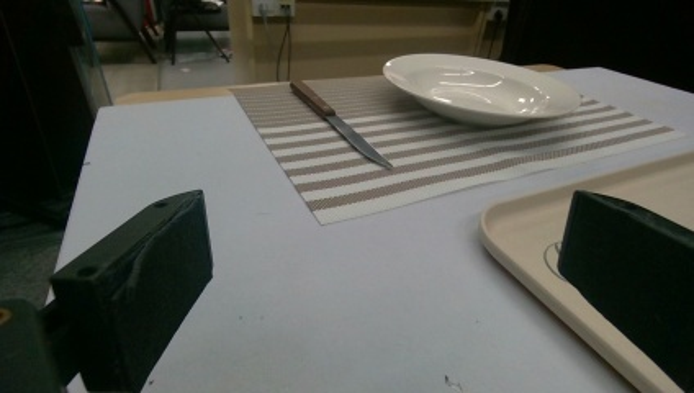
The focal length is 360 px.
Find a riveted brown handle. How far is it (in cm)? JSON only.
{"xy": [301, 90], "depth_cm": 40.5}
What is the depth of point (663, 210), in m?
0.261
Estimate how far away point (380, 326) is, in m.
0.165
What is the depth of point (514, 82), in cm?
44.0
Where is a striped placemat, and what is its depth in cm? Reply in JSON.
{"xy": [447, 156], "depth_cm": 31.4}
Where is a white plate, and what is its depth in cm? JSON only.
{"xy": [483, 92], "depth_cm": 44.7}
